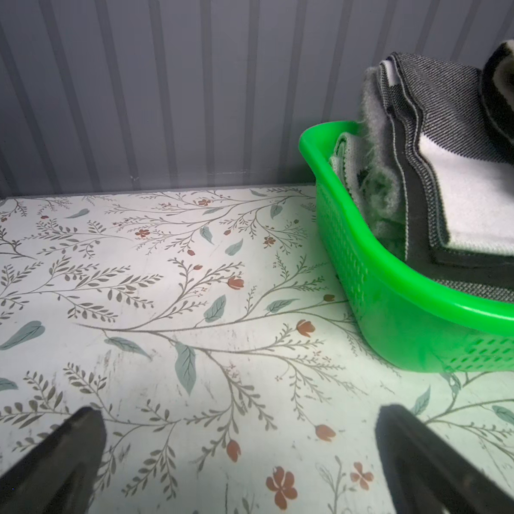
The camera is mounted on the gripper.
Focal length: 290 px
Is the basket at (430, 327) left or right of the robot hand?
Going by the photo, right.
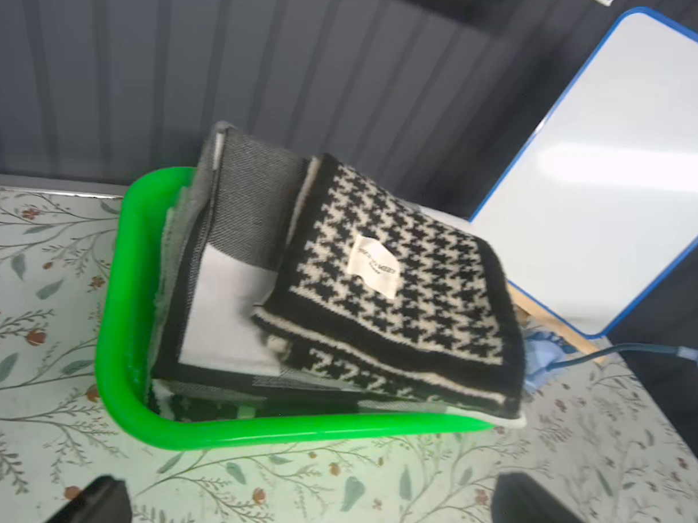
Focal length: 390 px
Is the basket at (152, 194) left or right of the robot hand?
Going by the photo, left.
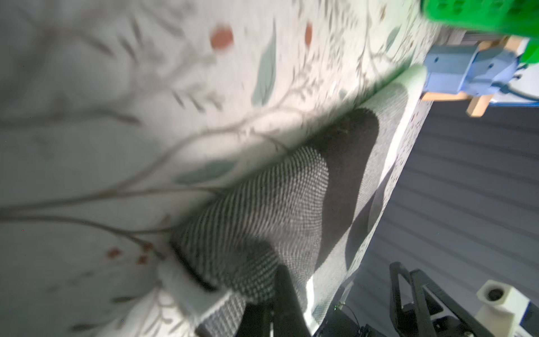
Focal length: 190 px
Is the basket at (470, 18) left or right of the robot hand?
Going by the photo, right.
